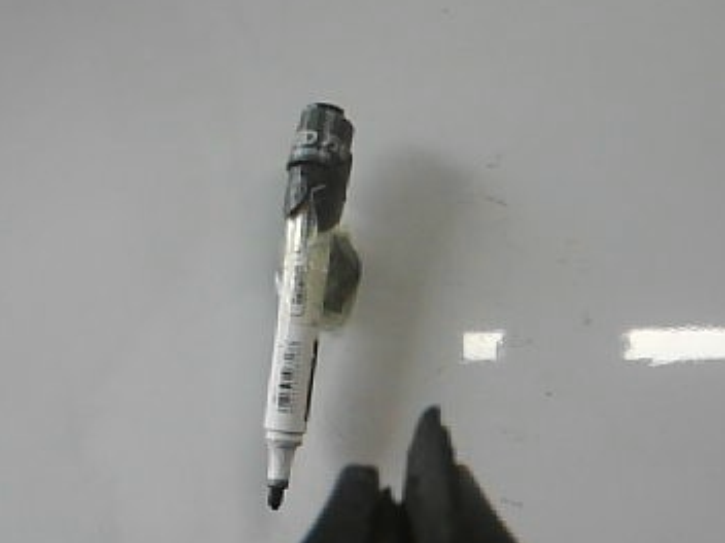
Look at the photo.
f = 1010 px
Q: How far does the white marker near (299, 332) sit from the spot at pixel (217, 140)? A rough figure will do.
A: 8 cm.
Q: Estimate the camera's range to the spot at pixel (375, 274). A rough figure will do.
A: 37 cm.
